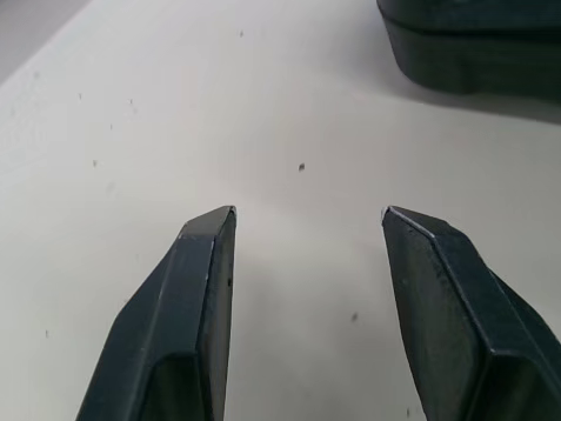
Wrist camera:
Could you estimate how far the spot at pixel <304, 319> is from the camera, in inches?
~4.1 inches
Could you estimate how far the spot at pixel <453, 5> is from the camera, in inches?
~5.1 inches
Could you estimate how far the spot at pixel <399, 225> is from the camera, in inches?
~3.7 inches
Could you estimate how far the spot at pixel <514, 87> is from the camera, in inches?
~5.5 inches
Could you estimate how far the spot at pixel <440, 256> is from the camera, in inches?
~2.9 inches
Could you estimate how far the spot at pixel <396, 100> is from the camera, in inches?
~6.0 inches
